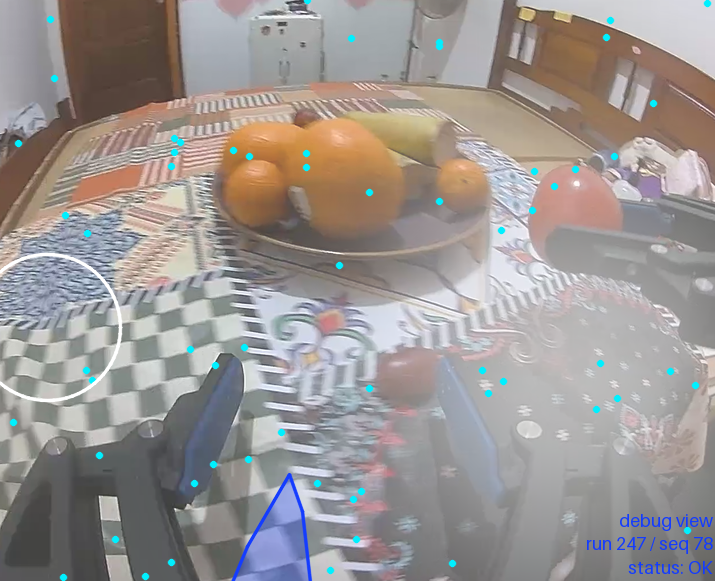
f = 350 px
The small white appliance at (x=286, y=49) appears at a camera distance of 137.9 cm.
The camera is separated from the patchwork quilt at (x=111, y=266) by 18.6 cm.
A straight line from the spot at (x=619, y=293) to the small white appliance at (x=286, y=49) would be 173.4 cm long.
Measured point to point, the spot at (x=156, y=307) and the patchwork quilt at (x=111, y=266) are 5.8 cm apart.
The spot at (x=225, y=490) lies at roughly 10.8 cm from the camera.
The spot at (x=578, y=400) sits 14.2 cm from the camera.
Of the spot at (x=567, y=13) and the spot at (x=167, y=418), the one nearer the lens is the spot at (x=167, y=418).
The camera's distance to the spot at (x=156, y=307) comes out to 16.7 cm.
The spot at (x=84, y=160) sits 68.0 cm from the camera.
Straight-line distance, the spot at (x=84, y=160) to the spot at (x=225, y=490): 97.9 cm.
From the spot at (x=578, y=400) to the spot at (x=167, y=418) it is 17.2 cm.
